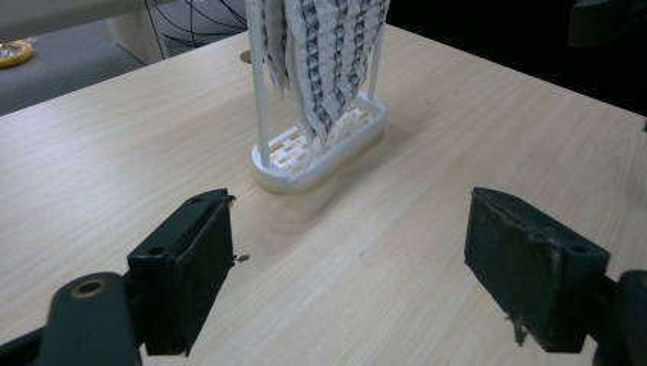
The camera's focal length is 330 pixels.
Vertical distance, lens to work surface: 0.228 m
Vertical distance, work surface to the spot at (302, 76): 0.116 m
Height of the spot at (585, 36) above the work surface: 0.167 m
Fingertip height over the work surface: 0.143 m
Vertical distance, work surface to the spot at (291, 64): 0.124 m
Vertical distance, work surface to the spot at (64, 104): 0.000 m
